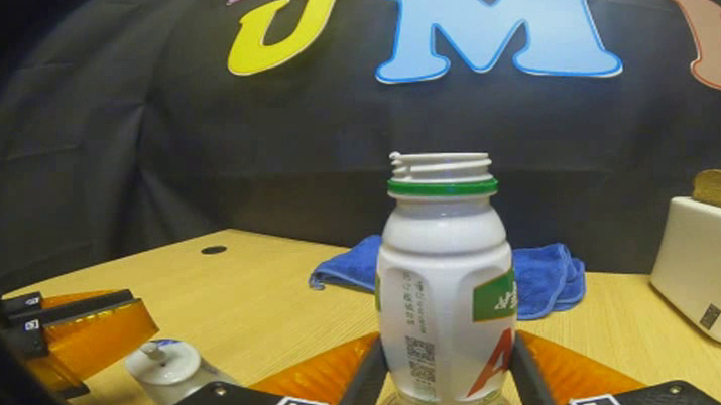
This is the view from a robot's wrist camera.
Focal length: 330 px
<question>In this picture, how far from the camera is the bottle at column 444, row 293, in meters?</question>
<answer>0.099</answer>
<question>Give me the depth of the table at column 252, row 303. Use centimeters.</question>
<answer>38.2</answer>
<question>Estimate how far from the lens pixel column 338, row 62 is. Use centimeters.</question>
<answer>55.1</answer>
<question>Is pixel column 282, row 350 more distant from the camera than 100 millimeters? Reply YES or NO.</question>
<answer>YES</answer>
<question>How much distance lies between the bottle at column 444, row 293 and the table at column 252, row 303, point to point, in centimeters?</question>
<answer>34.3</answer>
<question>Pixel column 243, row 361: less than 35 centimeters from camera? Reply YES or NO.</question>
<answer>YES</answer>
